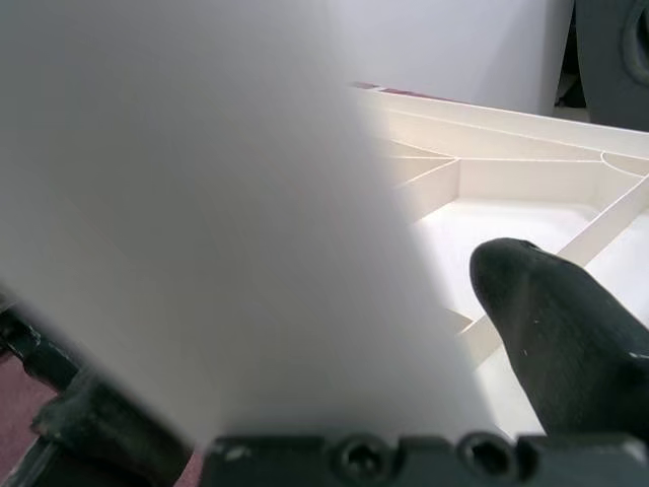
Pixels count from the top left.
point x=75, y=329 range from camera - 7cm
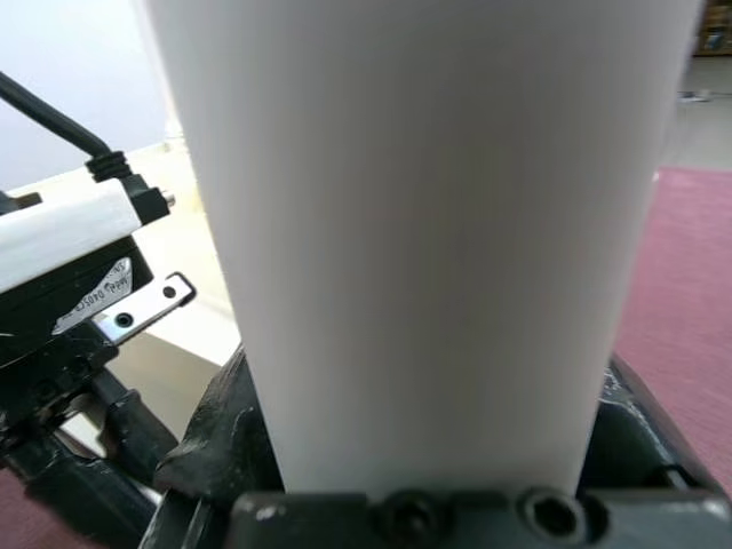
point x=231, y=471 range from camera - 6cm
